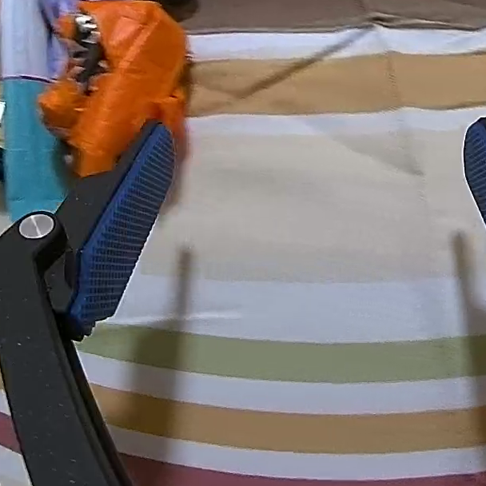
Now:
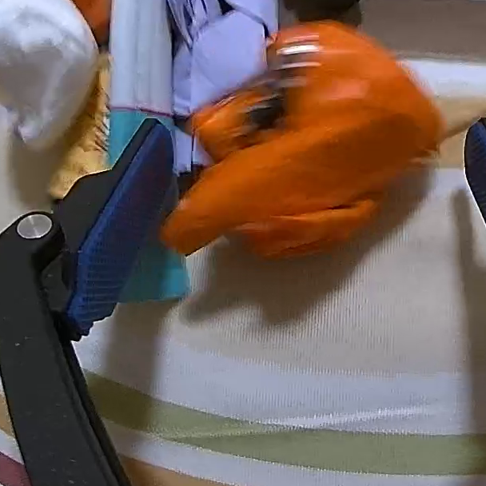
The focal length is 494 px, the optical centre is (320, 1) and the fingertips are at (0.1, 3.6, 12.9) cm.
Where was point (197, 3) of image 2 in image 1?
[62, 4]
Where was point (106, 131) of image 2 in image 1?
[1, 92]
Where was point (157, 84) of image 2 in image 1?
[35, 64]
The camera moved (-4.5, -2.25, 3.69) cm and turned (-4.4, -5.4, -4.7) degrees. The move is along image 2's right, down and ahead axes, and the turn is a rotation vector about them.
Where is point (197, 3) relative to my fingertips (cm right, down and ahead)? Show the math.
In image 1: (62, 4)
Lens distortion: too large to triangulate
Depth ≈ 14.5 cm
Right of the camera = (x − centre x) × depth / focal length = (197 − 320) × 14.5 / 494 = -3.6 cm
Down from the camera = (y − centre y) × depth / focal length = (3 − 1) × 14.5 / 494 = 0.1 cm
Offset = (right, down, depth) − fingertips = (-3.6, 0.1, 14.5) − (0.1, 3.6, 12.9) = (-3.7, -3.5, 1.6) cm
Between the fingers? no
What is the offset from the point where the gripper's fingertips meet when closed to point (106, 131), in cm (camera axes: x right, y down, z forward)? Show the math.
In image 1: (1, 92)
Lens distortion: large, but it has little effect on this depth
Corrected for the turn = (1, 92) rotated by (4.4, 5.4, 4.7) degrees = (61, 27)
Disparity in y = 27 − 131 = -104 px
Pixels from centre = 27 − 1 = 26 px
Depth = (focal length × move down − pixels from centre × move ahead) / disparity = (494 × (-2.25) − 26 × 3.69) / (-104) = (-1111.5 − 95.94) / (-104) = -1207.44 / (-104) = 11.6 cm
Right of the camera ≈ -5.5 cm
Down from the camera ≈ 3.3 cm
Offset = (right, down, depth) − fingertips = (-5.5, 3.3, 11.6) − (0.1, 3.6, 12.9) = (-5.6, -0.3, -1.3) cm
Between the fingers? no
